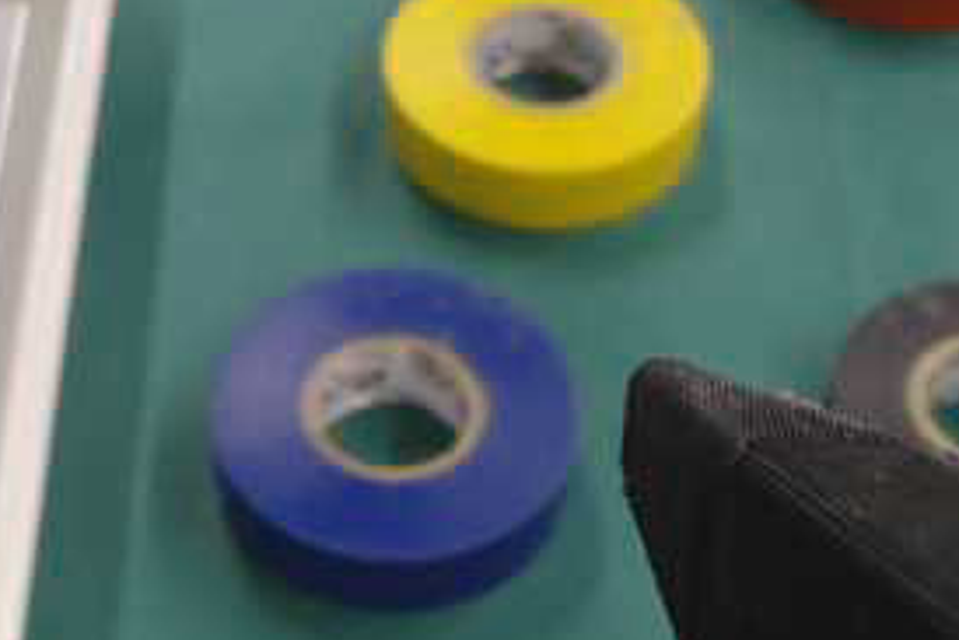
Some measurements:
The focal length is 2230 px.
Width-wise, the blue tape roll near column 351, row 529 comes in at 0.07 meters.
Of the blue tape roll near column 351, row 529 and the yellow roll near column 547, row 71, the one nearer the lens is the blue tape roll.
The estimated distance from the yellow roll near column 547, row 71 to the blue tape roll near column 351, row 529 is 0.15 meters.
